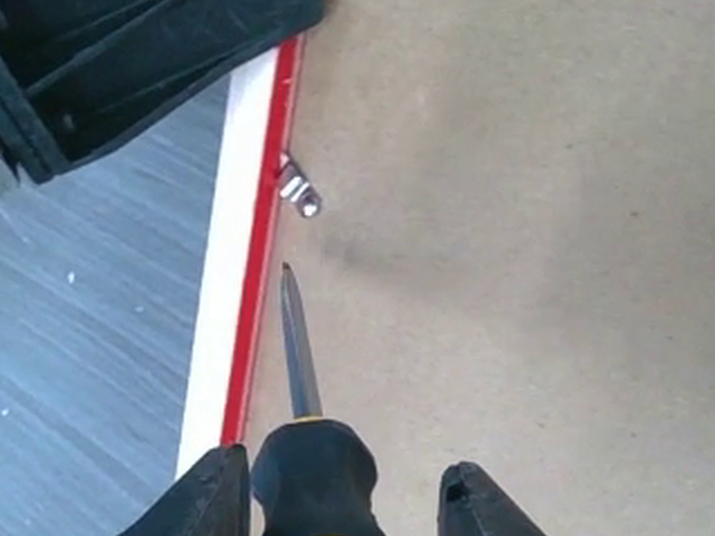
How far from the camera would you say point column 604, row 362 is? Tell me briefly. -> Maybe 228 mm.
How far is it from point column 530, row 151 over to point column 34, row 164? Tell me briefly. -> ~119 mm
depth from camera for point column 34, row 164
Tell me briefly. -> Close to 237 mm.
